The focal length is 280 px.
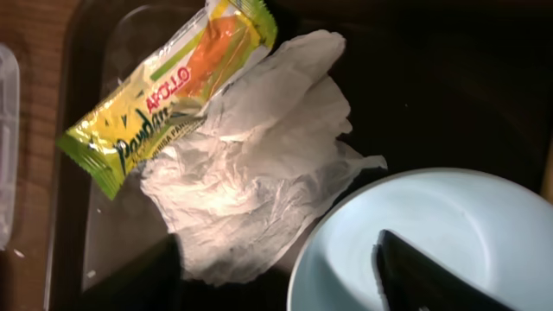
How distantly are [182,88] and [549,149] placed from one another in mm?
193

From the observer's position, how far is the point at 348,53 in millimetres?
153

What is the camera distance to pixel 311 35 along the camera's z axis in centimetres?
13.5

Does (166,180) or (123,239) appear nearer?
(166,180)

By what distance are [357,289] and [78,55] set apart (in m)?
0.213

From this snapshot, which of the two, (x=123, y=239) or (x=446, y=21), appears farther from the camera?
(x=123, y=239)

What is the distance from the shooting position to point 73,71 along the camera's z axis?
0.165 m

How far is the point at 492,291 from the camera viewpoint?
0.484 ft

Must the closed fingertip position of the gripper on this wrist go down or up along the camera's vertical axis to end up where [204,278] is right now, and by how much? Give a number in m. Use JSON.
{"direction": "down", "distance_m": 0.040}

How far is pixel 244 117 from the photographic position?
0.133 metres

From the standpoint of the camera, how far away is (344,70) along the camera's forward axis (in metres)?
0.154

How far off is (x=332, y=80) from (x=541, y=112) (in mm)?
110

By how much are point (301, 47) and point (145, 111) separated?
0.291ft

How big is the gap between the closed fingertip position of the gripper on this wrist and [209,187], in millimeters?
62

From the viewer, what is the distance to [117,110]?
0.496ft

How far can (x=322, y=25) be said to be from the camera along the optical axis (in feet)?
0.505

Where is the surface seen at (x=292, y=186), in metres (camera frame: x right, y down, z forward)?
(0.009, 0.016, 0.143)

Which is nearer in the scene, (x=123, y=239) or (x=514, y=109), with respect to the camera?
(x=514, y=109)

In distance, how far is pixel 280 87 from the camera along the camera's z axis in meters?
0.133

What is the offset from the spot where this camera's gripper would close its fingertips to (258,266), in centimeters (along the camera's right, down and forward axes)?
(-0.9, 3.2, 7.1)

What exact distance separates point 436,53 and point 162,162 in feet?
0.510

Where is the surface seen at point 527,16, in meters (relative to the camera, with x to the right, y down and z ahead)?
(0.129, -0.070, 0.142)

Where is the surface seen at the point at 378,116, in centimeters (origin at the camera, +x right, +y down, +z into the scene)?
(5.7, -2.1, 15.4)

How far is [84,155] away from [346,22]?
16.2 centimetres

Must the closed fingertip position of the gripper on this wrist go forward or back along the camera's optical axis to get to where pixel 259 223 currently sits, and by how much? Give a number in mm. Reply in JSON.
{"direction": "forward", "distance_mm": 59}
